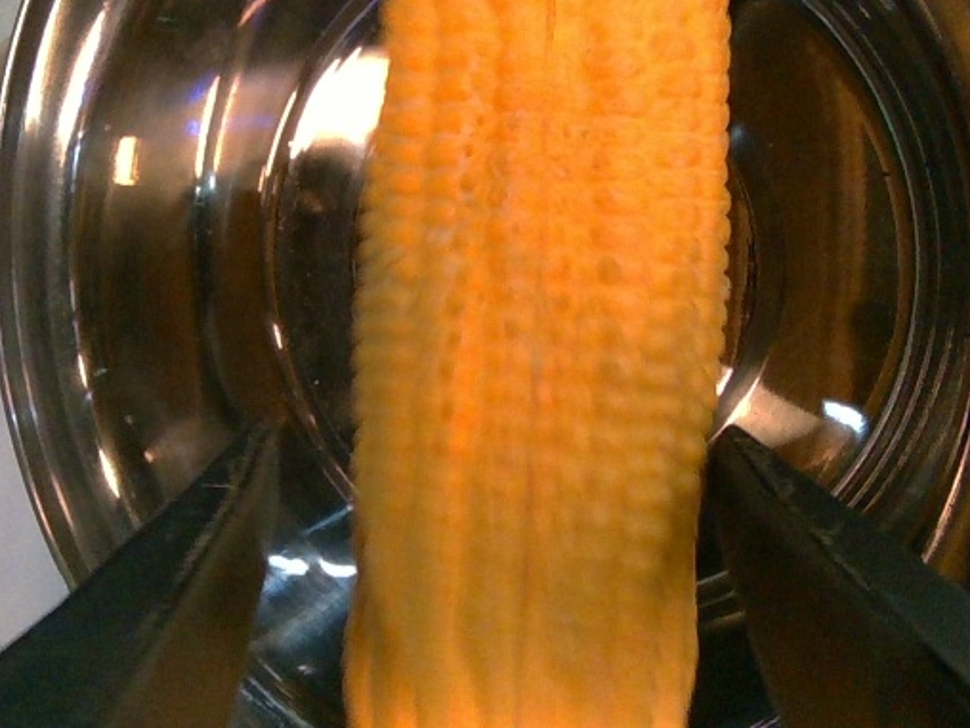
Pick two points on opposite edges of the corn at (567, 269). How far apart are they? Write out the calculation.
Real span ≈ 4.1 cm
Edge pixels: (362, 264), (725, 274)
Span in the image = √((725 - 362)² + (274 - 264)²) = 363 px
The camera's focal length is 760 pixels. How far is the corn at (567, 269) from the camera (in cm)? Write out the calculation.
Depth = focal length · real span / span in the image = 760 · 4.1 / 363 = 8.6 cm
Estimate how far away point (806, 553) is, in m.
0.08
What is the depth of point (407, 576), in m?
0.09
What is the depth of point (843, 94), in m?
0.16
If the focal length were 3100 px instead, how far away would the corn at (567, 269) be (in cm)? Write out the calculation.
Depth = focal length · real span / span in the image = 3100 · 4.1 / 363 = 35.0 cm
